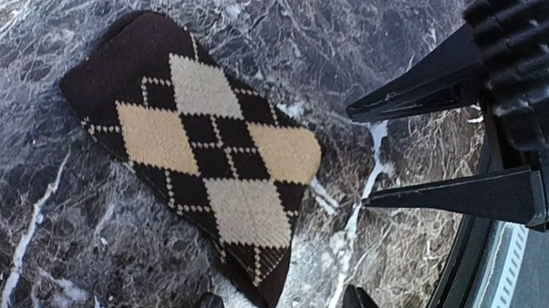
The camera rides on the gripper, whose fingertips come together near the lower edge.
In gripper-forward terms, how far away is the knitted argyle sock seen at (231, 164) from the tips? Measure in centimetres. Approx. 7.3 cm
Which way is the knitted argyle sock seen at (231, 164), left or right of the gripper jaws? Left
